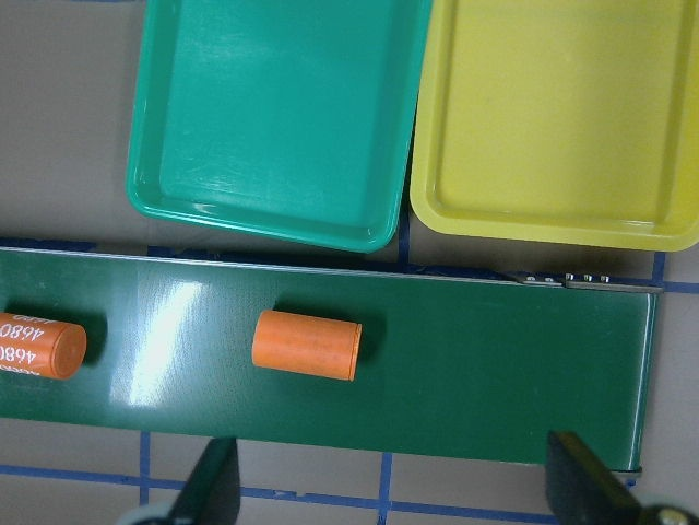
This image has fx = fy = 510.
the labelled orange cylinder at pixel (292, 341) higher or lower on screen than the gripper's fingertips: Higher.
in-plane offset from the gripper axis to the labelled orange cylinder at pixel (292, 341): Left by 6.0 centimetres; down by 3.2 centimetres.
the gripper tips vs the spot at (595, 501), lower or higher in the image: Higher.
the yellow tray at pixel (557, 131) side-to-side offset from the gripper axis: Right by 17.3 centimetres.
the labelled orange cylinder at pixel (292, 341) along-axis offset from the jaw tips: 24.0 centimetres.
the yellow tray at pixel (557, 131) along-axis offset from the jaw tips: 31.8 centimetres.
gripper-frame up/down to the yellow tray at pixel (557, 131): Up by 14.2 centimetres.
